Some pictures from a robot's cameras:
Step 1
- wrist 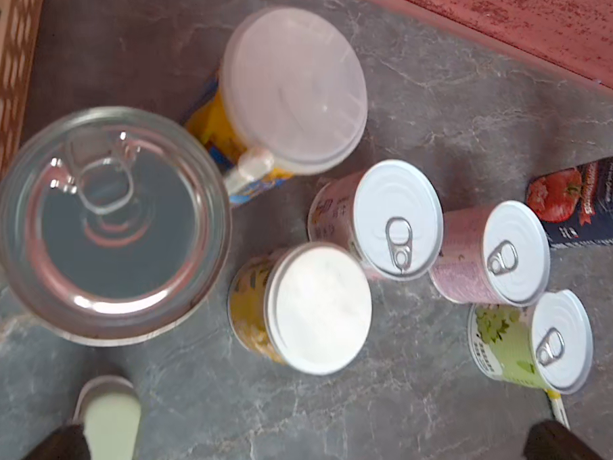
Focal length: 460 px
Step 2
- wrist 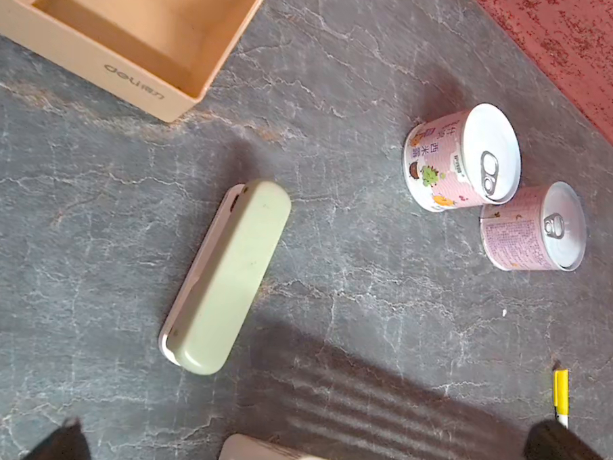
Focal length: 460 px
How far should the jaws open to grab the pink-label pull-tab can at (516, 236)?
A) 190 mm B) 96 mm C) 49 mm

B)

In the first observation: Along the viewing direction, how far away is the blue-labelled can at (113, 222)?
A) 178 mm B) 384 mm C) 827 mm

A)

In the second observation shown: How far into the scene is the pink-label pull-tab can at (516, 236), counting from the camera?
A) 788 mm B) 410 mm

B)

